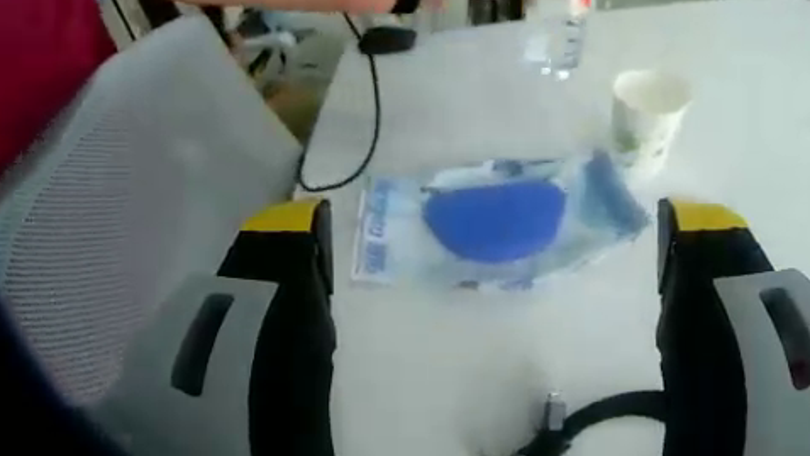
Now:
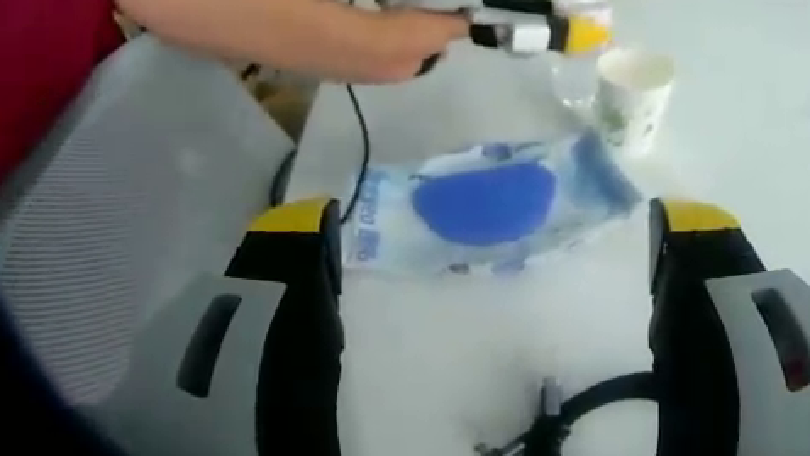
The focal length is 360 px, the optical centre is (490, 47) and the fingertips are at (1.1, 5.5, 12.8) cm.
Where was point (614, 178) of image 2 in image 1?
[624, 200]
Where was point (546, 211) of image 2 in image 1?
[555, 229]
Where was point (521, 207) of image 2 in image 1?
[530, 225]
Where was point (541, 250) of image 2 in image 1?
[550, 269]
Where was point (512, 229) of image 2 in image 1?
[521, 247]
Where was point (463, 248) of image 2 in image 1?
[472, 264]
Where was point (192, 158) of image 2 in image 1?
[195, 159]
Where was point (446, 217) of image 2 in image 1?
[456, 232]
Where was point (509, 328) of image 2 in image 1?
[515, 345]
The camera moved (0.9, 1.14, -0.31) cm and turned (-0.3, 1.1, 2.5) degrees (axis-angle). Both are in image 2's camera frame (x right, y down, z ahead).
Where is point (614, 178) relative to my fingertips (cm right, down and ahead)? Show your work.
Match in image 1: (624, 200)
Lens distortion: too large to triangulate
Depth by eye: about 24.6 cm
Right of the camera: about 9.3 cm
Down from the camera: about 9.9 cm
Offset = (right, down, depth) - fingertips = (9.3, 9.9, 24.6) - (1.1, 5.5, 12.8) = (8.2, 4.4, 11.8) cm
Is that point where the fingertips would close? no
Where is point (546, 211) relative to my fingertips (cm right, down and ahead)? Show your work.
Match in image 1: (555, 229)
Lens distortion: too large to triangulate
Depth by eye: about 24.4 cm
Right of the camera: about 4.1 cm
Down from the camera: about 12.1 cm
Offset = (right, down, depth) - fingertips = (4.1, 12.1, 24.4) - (1.1, 5.5, 12.8) = (3.0, 6.6, 11.6) cm
Is that point where the fingertips would close? no
